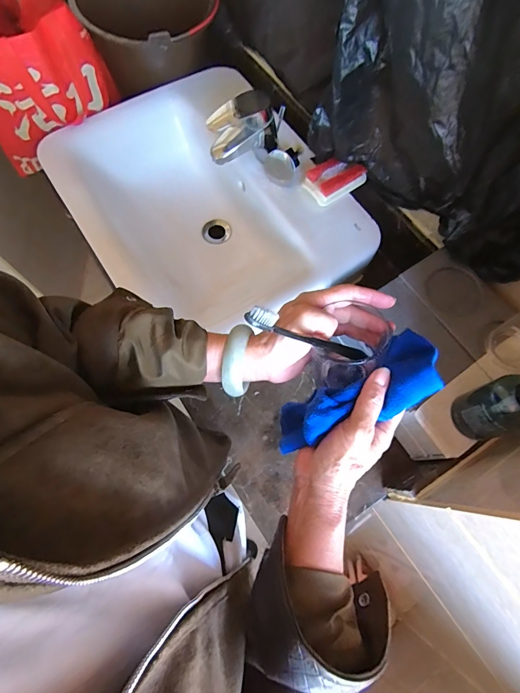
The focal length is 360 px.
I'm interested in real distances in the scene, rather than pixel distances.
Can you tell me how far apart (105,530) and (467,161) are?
540 millimetres

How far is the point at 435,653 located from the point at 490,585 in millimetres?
661

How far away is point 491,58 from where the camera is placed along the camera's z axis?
368 mm

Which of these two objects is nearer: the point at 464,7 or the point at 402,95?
the point at 464,7

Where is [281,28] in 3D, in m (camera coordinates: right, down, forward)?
(0.034, -0.497, 0.563)

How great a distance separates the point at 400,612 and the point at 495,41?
1308 millimetres

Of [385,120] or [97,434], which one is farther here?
[385,120]

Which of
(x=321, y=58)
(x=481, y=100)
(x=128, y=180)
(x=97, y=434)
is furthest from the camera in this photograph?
(x=128, y=180)

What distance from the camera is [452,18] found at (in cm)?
35.8

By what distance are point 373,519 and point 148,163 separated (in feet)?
4.054

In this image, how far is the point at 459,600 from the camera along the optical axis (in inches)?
21.03

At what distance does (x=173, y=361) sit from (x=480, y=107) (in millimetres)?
438

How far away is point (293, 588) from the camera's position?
27.1 centimetres

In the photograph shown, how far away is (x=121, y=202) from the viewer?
2.615 ft

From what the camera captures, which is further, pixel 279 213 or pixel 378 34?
pixel 279 213

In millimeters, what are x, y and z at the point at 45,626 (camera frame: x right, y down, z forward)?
(-84, 110, 141)

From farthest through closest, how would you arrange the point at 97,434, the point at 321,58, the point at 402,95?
the point at 321,58 → the point at 402,95 → the point at 97,434

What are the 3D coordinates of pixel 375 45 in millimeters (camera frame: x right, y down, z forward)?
(140, -367, 438)

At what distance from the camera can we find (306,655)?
0.733 feet

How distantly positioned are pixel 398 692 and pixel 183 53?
147.6 centimetres

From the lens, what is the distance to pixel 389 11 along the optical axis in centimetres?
38.7

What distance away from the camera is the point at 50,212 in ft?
3.206

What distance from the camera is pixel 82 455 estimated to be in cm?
19.6
